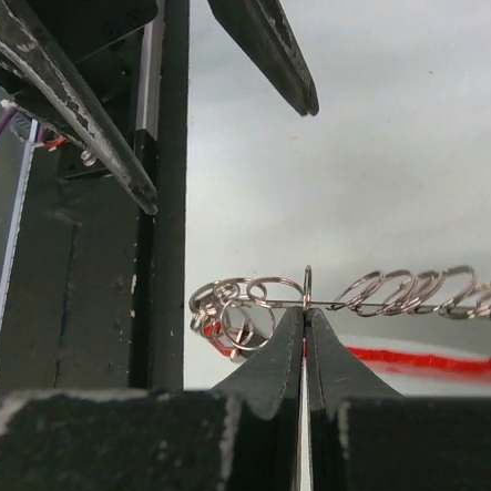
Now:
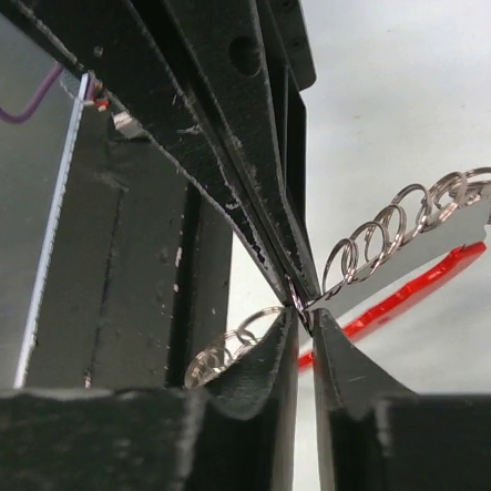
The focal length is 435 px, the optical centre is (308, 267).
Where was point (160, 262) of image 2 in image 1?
[116, 290]
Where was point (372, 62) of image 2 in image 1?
hidden
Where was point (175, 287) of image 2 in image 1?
[132, 313]
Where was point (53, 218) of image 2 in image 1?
[9, 258]
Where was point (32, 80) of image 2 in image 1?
out of view
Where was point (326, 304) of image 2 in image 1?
moved
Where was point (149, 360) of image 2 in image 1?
[110, 386]
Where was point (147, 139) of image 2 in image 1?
[98, 174]
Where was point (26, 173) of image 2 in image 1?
out of view
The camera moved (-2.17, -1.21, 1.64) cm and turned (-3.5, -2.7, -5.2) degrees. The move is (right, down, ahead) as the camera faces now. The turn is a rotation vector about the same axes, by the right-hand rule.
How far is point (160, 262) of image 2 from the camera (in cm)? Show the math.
Same point in image 1: (116, 290)
Lens distortion: small
Without the rotation = (116, 290) rotated by (3.5, 2.7, 5.2) degrees = (140, 247)
Disparity in x = 140 − 160 = -20 px
Pixels from centre = 140 − 308 = -168 px
Depth = (focal length × move right − pixels from centre × move ahead) ÷ disparity = (435 × (-2.17) − (-168) × 1.64) ÷ (-20) = (-943.95 − (-275.52)) ÷ (-20) = -668.43 ÷ (-20) = 33.4 cm
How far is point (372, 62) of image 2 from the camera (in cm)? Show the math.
Same point in image 1: hidden, so can't triangulate
Estimated depth ≈ 34.6 cm
